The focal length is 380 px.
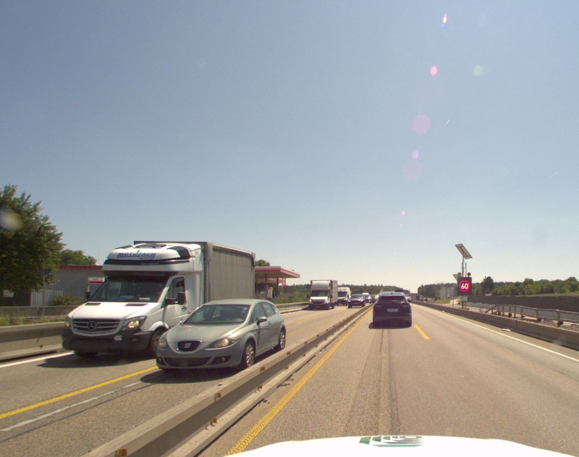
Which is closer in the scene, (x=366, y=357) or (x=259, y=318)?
(x=366, y=357)

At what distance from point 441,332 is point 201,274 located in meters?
8.61

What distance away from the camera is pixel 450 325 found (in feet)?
52.6

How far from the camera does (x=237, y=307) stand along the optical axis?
9.85 meters

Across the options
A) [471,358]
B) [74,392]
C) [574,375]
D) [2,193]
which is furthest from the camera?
[2,193]

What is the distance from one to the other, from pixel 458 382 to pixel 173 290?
26.8ft

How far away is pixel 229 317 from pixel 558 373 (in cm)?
795

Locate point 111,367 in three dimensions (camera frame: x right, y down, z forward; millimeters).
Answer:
(-3646, 2980, 9048)

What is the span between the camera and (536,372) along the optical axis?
5870 mm

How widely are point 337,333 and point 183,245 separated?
226 inches

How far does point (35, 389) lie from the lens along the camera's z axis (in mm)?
7400

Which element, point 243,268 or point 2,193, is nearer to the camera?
point 243,268

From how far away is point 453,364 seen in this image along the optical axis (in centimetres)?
714

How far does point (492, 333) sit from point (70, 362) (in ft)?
41.7

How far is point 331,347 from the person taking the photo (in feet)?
35.4

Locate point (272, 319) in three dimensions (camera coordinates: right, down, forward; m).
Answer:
(-0.36, 2.25, 9.81)

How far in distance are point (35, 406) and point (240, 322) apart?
365 centimetres

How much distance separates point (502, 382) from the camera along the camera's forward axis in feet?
17.8

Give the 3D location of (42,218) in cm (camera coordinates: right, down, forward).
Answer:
(-1650, -31, 3260)

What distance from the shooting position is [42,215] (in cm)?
3227

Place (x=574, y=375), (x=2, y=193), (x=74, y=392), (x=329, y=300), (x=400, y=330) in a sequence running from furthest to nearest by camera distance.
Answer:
(x=329, y=300) > (x=2, y=193) > (x=400, y=330) > (x=74, y=392) > (x=574, y=375)

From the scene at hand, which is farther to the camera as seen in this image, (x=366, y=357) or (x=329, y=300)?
(x=329, y=300)

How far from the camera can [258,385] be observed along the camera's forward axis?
18.6 ft
